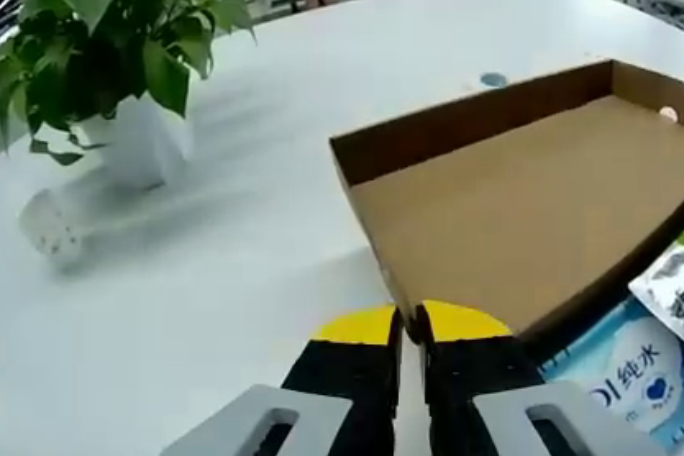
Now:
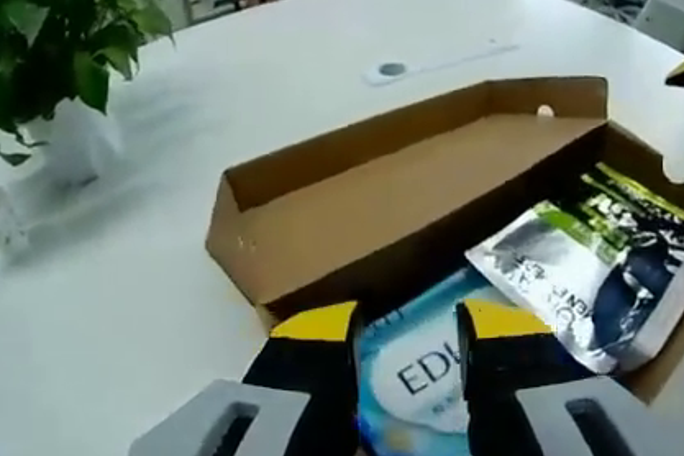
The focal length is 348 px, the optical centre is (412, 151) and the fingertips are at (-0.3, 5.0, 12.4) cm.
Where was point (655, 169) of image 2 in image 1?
out of view
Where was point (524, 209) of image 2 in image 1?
[672, 237]
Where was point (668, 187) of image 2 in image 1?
out of view
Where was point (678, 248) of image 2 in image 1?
out of view
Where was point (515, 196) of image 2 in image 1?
[669, 225]
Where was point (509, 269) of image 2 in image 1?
[667, 300]
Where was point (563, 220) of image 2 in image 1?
out of view
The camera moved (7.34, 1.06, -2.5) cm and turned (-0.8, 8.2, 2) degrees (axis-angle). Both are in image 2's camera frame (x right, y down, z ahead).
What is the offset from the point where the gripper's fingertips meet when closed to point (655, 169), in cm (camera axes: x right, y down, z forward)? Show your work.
Match in image 1: out of view, so can't triangulate
Estimated depth ≈ 23.1 cm
Right of the camera ≈ 19.6 cm
Down from the camera ≈ 1.5 cm
From the fingertips = (right, down, depth) − fingertips = (19.6, 1.5, 23.1) − (-0.3, 5.0, 12.4) = (19.9, -3.5, 10.7) cm
Is that point where the fingertips would close? no
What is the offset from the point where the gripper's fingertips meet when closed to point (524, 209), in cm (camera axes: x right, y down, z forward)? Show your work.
Match in image 1: (672, 237)
Lens distortion: too large to triangulate
Estimated depth ≈ 24.0 cm
Right of the camera ≈ 8.0 cm
Down from the camera ≈ 4.2 cm
From the fingertips = (right, down, depth) − fingertips = (8.0, 4.2, 24.0) − (-0.3, 5.0, 12.4) = (8.3, -0.8, 11.6) cm
Is that point where the fingertips would close? no
